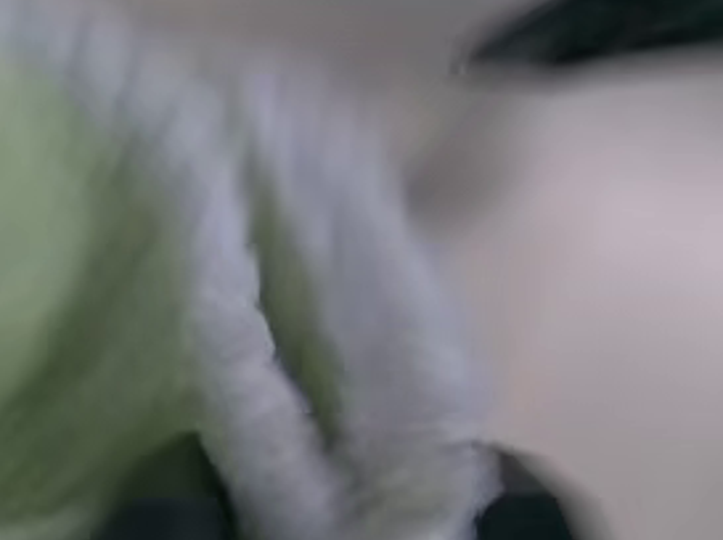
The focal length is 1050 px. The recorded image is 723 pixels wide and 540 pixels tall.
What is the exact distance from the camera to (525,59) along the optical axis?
0.560 feet

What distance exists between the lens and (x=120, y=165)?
0.111m

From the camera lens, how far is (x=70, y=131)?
0.115 meters

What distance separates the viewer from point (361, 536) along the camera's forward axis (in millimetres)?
74

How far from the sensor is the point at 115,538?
2.70 inches

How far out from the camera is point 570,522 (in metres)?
0.075

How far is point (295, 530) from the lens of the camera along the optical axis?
0.075 meters
